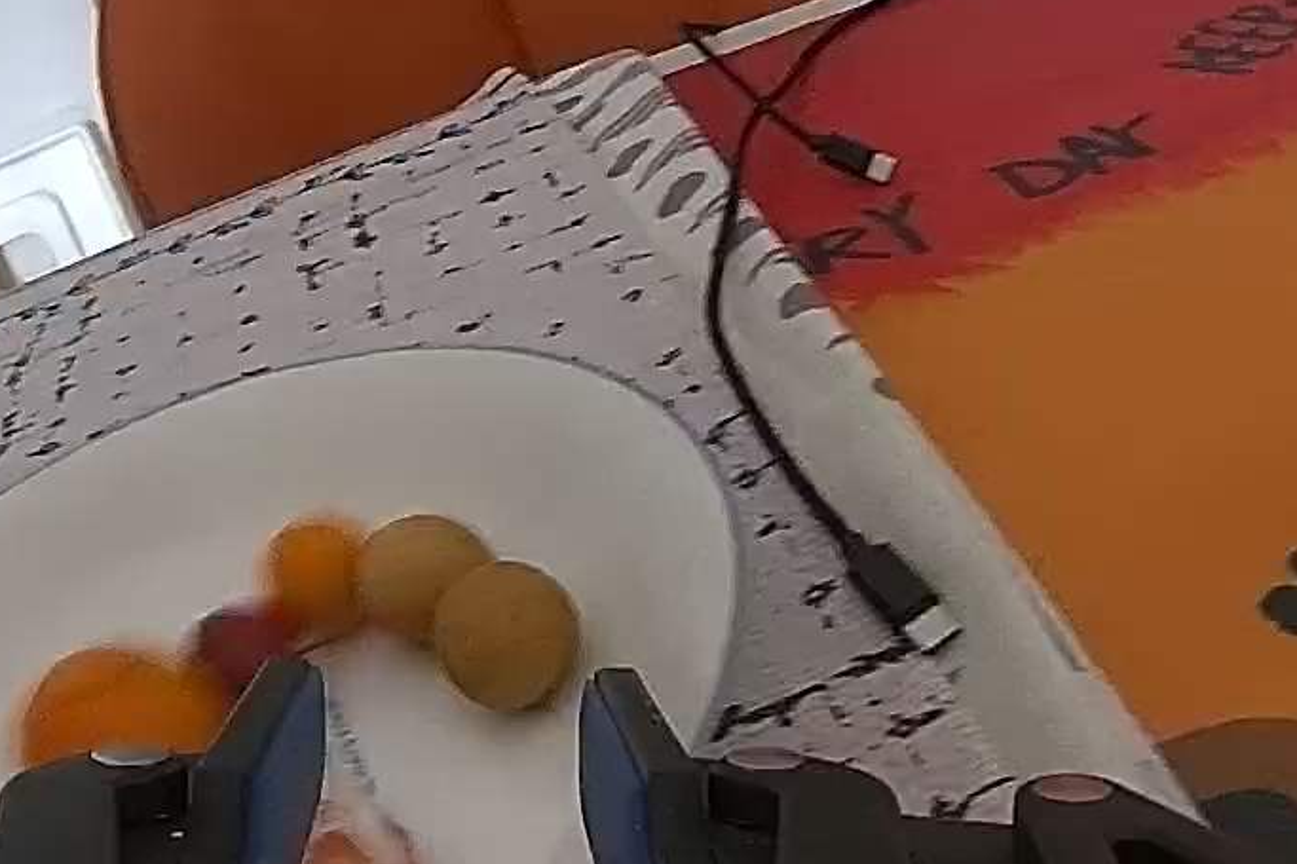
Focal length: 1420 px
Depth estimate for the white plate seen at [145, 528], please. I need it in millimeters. It's 311 millimeters away.
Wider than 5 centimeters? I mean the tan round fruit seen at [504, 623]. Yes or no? no
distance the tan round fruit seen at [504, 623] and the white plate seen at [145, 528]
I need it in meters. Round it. Around 0.11 meters.
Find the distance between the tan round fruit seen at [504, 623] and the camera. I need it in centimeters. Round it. Maybe 24 centimeters.
